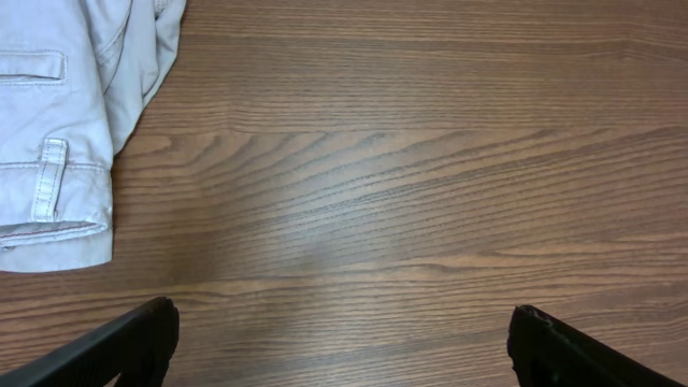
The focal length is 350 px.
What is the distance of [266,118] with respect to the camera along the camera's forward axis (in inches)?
12.12

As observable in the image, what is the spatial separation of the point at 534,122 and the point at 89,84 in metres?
0.393

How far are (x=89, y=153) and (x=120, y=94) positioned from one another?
0.197 ft

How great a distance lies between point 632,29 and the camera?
0.402 meters

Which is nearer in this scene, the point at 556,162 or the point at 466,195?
the point at 466,195

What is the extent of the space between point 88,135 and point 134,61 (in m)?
0.073

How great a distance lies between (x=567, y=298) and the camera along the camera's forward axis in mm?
349

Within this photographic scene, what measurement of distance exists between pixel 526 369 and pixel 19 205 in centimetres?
27.5

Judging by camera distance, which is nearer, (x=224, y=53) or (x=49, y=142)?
(x=49, y=142)

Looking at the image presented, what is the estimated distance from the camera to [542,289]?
34.5 centimetres

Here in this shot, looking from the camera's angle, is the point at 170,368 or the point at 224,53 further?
the point at 224,53

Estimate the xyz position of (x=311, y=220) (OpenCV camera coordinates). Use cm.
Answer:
(-3.0, 2.3, 30.6)

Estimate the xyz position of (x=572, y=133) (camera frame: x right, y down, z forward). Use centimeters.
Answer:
(24.3, -6.5, 37.1)

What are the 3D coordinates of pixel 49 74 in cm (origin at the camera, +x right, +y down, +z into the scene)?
(-19.1, -7.8, 22.4)

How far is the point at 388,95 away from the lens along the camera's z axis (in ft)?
1.094

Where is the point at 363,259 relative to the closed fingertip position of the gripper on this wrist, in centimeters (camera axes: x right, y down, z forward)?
(1.8, 2.4, 21.7)

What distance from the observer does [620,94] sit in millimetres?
390

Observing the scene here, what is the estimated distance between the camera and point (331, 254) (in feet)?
1.008

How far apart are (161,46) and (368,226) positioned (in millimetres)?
230

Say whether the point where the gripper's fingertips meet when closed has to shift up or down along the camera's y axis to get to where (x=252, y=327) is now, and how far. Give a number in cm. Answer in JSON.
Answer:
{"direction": "down", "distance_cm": 7.6}

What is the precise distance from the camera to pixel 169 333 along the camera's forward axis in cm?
9.2

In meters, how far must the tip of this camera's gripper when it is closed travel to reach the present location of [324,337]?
0.222

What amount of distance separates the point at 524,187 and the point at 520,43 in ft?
0.510

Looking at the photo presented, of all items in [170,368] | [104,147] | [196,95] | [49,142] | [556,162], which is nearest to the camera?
[49,142]

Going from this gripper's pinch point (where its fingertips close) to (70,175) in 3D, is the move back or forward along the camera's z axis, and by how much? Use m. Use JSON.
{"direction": "forward", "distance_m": 0.125}

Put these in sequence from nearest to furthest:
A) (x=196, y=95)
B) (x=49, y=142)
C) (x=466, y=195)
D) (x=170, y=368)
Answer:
(x=49, y=142) < (x=170, y=368) < (x=196, y=95) < (x=466, y=195)

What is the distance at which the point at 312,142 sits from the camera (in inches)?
12.36
